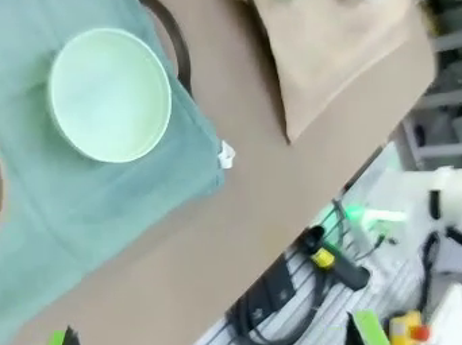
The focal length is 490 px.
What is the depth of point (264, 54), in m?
0.59
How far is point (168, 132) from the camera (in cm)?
48.0
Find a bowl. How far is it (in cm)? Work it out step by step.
Pixel: (108, 86)
Edge pixels: (109, 28), (109, 162)
Size in pixels = 162 − 28 = 134 px
Physical size ≈ 11.4 cm
Depth = focal length × physical size / size in pixels = 490 × 11.4 / 134 = 41.7 cm
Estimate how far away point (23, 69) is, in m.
0.40
